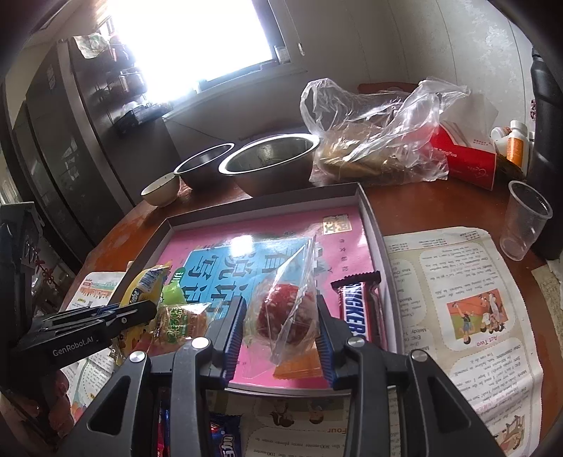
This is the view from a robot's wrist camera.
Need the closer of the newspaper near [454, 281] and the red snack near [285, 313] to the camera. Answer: the red snack
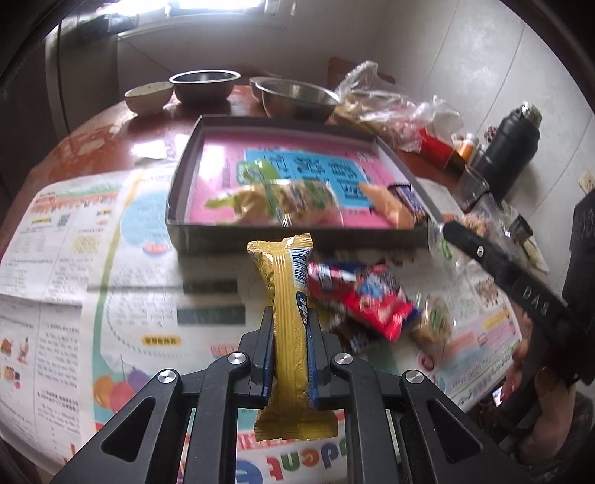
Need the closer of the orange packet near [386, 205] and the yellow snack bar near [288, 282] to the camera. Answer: the yellow snack bar
